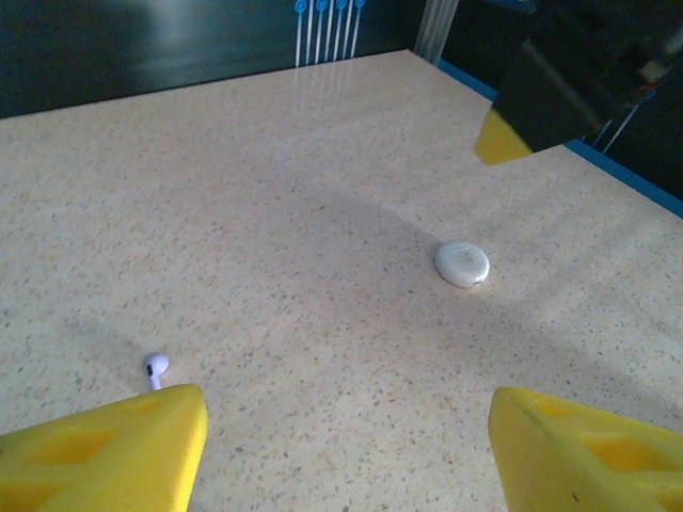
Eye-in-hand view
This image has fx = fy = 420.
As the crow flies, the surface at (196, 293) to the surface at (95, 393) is 9.8 centimetres.
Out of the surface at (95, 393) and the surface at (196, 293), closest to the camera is the surface at (95, 393).
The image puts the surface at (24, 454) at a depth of 6.2 centimetres.
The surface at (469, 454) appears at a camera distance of 28.0 centimetres.
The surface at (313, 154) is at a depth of 49.1 centimetres.
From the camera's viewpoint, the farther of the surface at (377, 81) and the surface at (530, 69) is the surface at (377, 81).
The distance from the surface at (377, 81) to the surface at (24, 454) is 66.8 centimetres.
